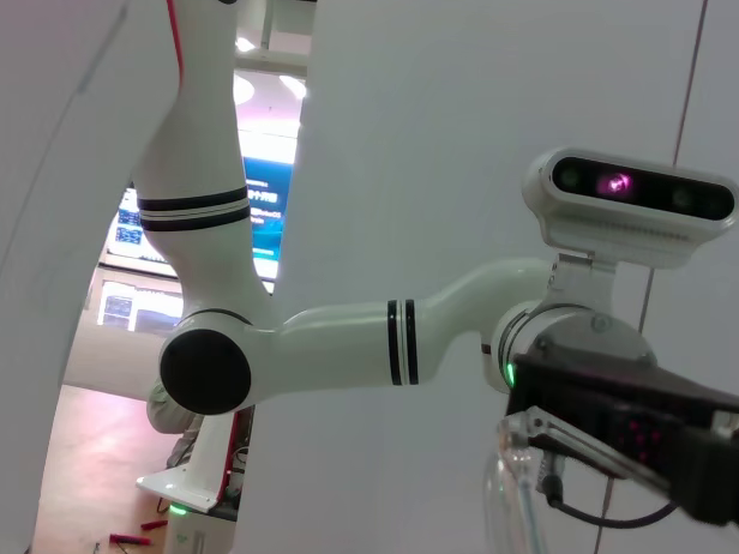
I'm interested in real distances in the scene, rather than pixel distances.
Euclidean the spot at (x=498, y=43)–the spot at (x=376, y=68) = 12.1 centimeters
depth at the spot at (x=498, y=43) = 69.4 centimeters
the spot at (x=271, y=527) → the spot at (x=192, y=200) length = 46.3 centimeters
depth reading for the spot at (x=176, y=390) = 46.8 centimeters
